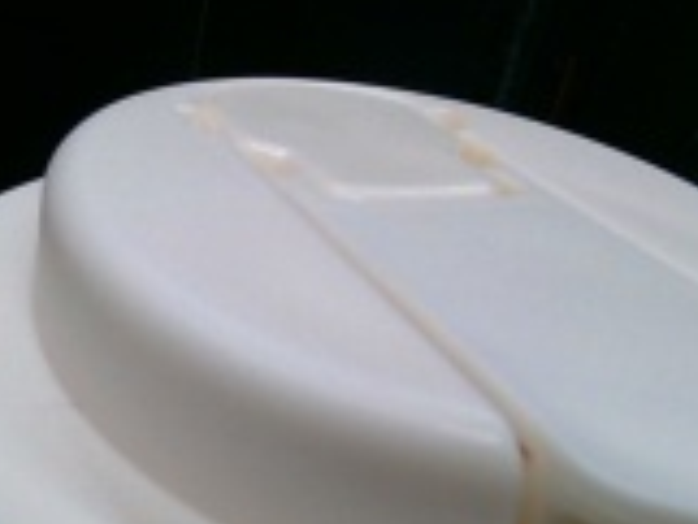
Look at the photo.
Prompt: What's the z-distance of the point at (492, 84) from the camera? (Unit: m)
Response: 1.55 m

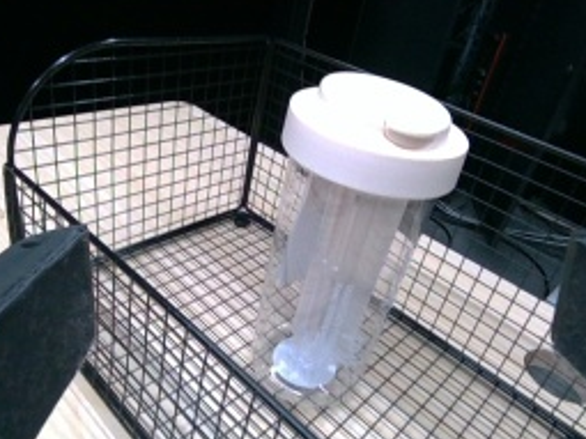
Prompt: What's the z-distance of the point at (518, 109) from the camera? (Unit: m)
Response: 1.56 m

